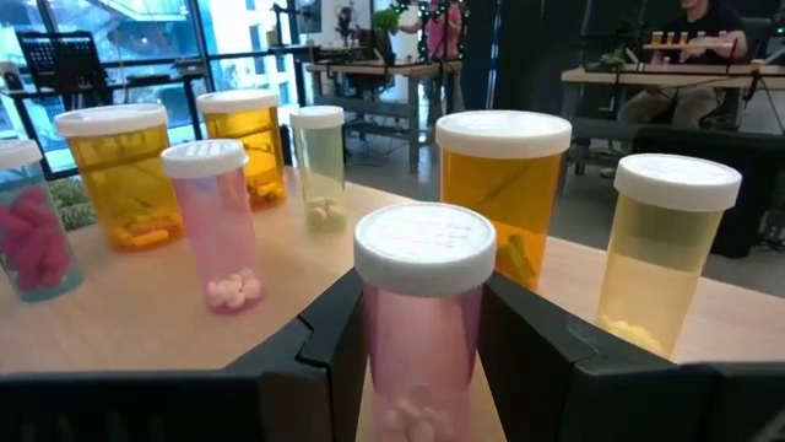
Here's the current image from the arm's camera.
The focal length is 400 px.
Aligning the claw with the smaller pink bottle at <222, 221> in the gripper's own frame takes 2.7 inches left and 0.2 inches up.
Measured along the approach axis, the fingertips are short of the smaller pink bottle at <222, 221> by 1.4 inches.
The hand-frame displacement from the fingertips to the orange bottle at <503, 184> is 1.0 inches right, 0.8 inches up and 1.1 inches forward.
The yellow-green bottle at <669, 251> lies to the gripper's right.
